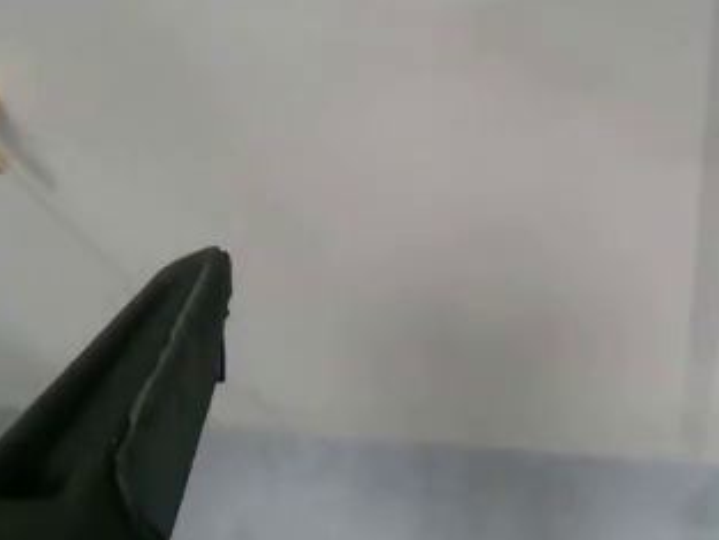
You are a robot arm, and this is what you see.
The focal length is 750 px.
* **distance from pixel x=396, y=531 to pixel x=697, y=400 (centimeters):** 40.9
* **pixel x=93, y=267 to pixel x=660, y=299 depth separation (centimeters):** 10.3
* **pixel x=393, y=104 depth from viewpoint (centimeters):** 30.7
* **closer to camera (pixel x=396, y=531 vs pixel x=697, y=400):** pixel x=697, y=400
